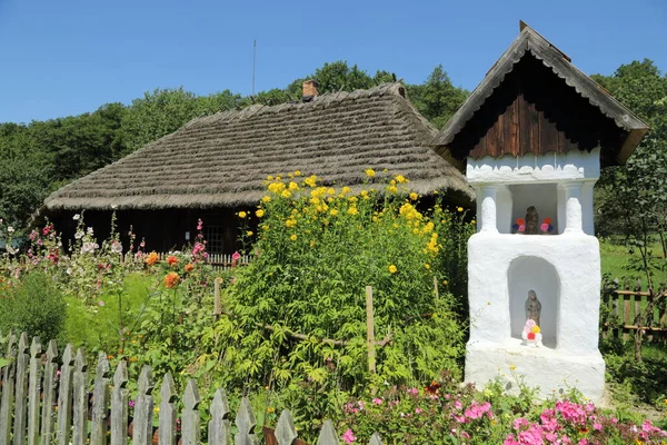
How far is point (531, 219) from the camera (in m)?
4.777
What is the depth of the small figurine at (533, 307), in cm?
439.8
